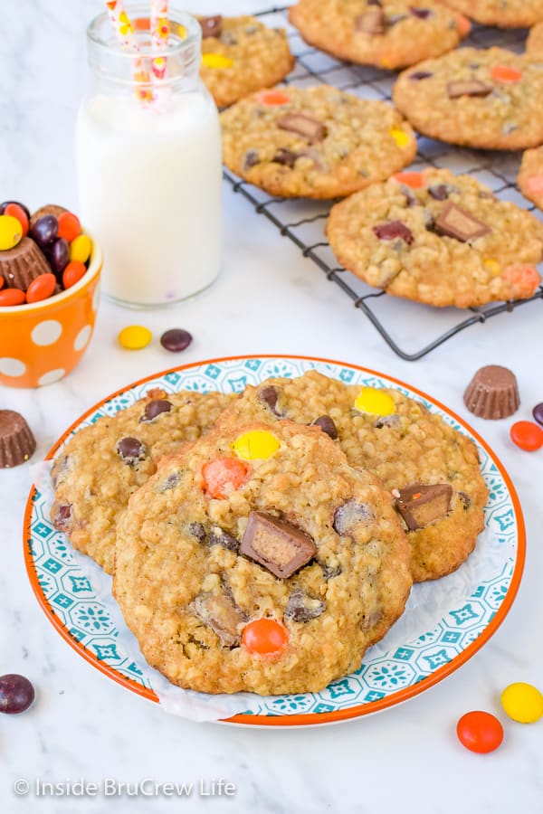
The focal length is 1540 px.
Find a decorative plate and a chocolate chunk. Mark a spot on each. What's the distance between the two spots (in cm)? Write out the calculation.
Decorative plate: at (383, 663), depth ≈ 46.0 cm
Chocolate chunk: at (276, 544), depth ≈ 45.4 cm
Difference in the image plane ≈ 4.8 cm
Depth difference = 46.0 - 45.4 = 0.6 cm
Straight-line distance = sqrt(difference in the image plane^2 + depth difference^2) = sqrt(4.8^2 + 0.6^2) = 4.8 cm
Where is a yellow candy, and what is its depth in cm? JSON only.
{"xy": [255, 445], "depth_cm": 47.7}
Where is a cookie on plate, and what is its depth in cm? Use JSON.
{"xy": [260, 563], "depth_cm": 45.5}
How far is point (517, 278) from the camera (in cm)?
59.8
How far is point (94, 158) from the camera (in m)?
0.579
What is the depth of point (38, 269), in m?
0.548
